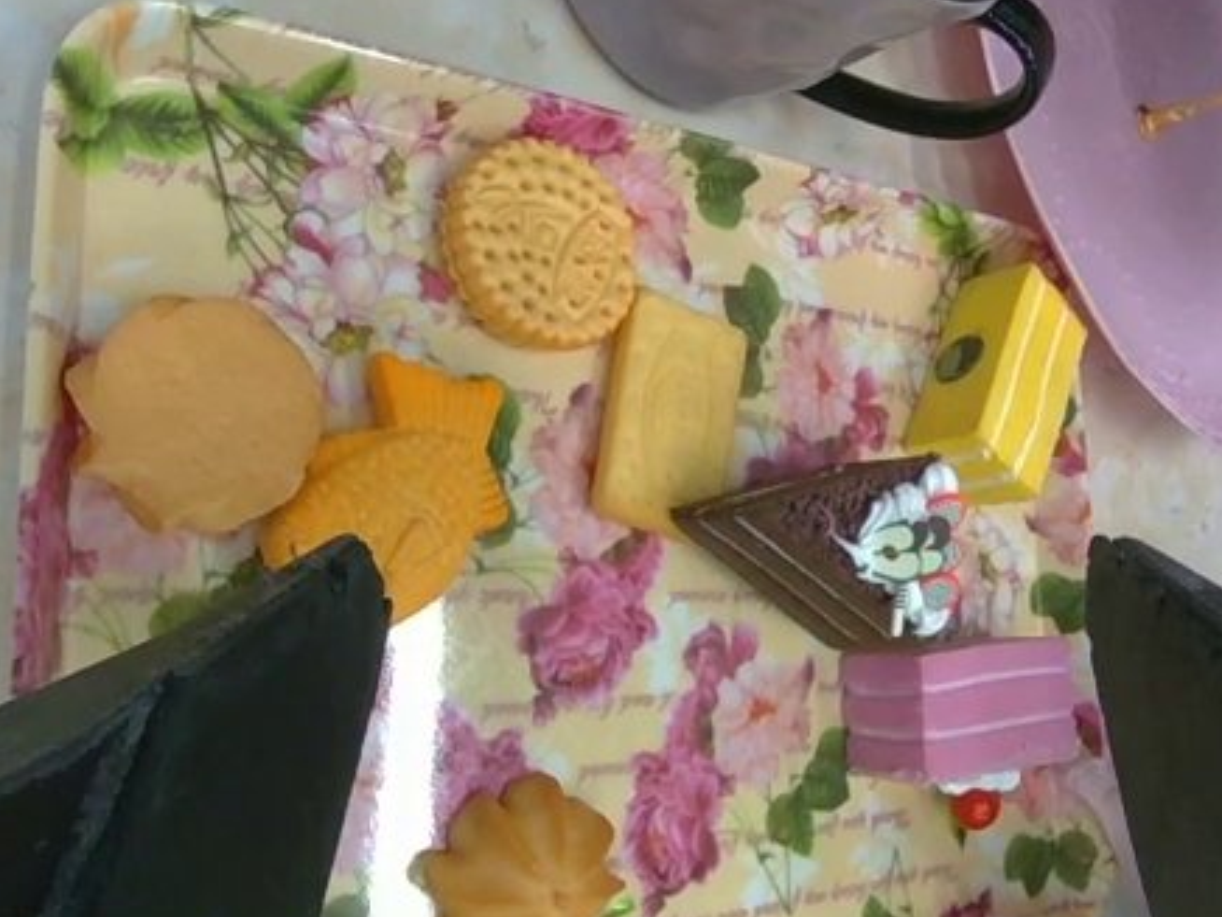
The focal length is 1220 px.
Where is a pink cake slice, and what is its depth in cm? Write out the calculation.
Location: (954, 708)
Edge pixels: (958, 644), (963, 781)
Apparent size = sqrt((963 - 958)^2 + (781 - 644)^2) = 137 px
Real size ≈ 3.4 cm
Distance from the camera = focal length * real size / apparent size = 1220 * 3.4 / 137 = 30.3 cm
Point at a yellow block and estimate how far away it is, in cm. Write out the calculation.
Location: (987, 419)
Edge pixels: (935, 359), (1067, 408)
Apparent size = sqrt((1067 - 935)^2 + (408 - 359)^2) = 141 px
Real size ≈ 4.1 cm
Distance from the camera = focal length * real size / apparent size = 1220 * 4.1 / 141 = 35.5 cm
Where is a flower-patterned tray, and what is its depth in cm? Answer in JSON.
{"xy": [253, 147], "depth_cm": 23.8}
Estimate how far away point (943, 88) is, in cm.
39.1
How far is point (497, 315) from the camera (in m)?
0.256
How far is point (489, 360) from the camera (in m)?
0.264
